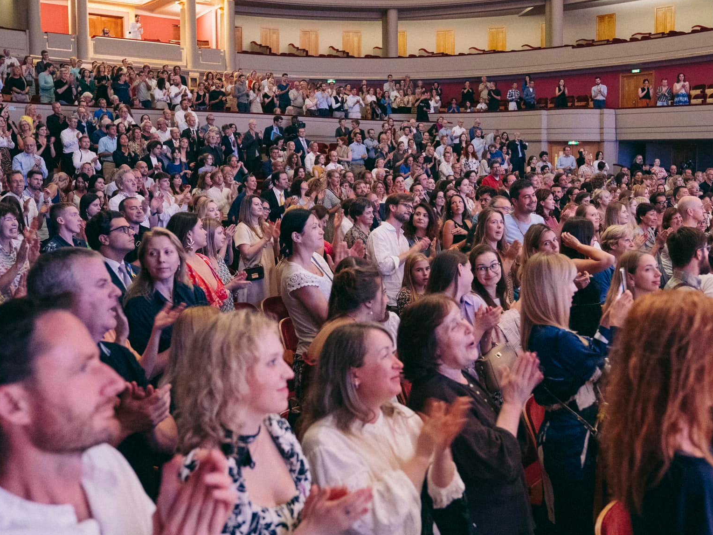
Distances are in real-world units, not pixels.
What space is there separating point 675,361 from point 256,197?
4.54m

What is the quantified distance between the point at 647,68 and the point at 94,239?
2021cm

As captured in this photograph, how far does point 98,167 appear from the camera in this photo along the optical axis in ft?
36.5

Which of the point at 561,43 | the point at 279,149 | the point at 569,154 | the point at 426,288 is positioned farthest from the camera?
the point at 561,43

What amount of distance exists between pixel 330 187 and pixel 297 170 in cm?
94

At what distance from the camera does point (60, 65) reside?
57.9ft

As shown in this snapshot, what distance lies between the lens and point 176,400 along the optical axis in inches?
77.6

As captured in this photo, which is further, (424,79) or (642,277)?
(424,79)

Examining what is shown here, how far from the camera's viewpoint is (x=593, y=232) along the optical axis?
4.88 meters

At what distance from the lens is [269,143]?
14.8 metres

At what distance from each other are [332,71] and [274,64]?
188 cm

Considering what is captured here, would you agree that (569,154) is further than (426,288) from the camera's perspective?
Yes

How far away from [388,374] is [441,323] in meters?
0.47

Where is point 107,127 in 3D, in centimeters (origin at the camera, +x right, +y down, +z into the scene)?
(-378, -213, 1177)

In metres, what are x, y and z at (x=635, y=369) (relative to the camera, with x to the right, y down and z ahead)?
(0.63, 0.23, 1.66)

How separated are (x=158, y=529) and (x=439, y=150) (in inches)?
556

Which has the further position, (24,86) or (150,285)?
(24,86)

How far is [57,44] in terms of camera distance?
20775 millimetres

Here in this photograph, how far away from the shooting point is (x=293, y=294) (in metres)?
3.90

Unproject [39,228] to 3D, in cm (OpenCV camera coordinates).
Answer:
(-298, -36, 732)

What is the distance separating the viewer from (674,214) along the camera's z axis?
6.27m

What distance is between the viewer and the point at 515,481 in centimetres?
249

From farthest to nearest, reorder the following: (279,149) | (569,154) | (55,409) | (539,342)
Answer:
1. (569,154)
2. (279,149)
3. (539,342)
4. (55,409)
